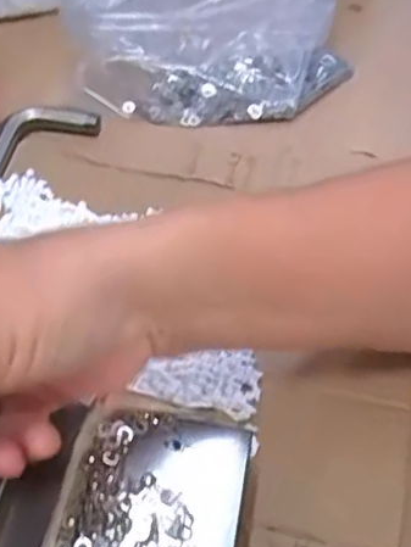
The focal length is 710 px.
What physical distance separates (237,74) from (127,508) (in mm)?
308

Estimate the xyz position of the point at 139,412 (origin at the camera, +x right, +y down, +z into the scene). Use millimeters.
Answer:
(-27, 57, 288)

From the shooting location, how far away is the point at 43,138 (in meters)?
0.438

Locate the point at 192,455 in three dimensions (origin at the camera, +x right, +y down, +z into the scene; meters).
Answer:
(-0.005, 0.072, 0.279)

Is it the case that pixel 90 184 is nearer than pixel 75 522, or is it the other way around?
pixel 75 522

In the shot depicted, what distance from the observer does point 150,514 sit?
0.863 ft

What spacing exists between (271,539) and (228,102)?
0.896 feet

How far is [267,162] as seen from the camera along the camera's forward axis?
1.428ft

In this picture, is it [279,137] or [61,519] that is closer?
[61,519]

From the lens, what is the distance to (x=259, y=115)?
454 mm

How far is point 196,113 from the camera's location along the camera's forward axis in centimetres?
46.2

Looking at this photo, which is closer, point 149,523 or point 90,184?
point 149,523

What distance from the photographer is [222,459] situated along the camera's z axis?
281 millimetres

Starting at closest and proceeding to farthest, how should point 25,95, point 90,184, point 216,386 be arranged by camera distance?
point 216,386 < point 90,184 < point 25,95

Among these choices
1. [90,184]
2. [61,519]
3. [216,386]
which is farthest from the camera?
[90,184]

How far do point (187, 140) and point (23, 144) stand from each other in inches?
3.93

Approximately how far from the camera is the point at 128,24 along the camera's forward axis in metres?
0.423

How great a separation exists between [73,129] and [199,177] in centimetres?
8.7

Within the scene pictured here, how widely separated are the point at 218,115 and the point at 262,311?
22.9cm

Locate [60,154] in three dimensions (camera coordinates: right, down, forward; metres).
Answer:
(-0.088, -0.072, 0.432)

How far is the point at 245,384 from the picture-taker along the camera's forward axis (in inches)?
13.17

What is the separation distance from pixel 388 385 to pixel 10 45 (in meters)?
0.369

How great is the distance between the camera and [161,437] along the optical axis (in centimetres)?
28.3
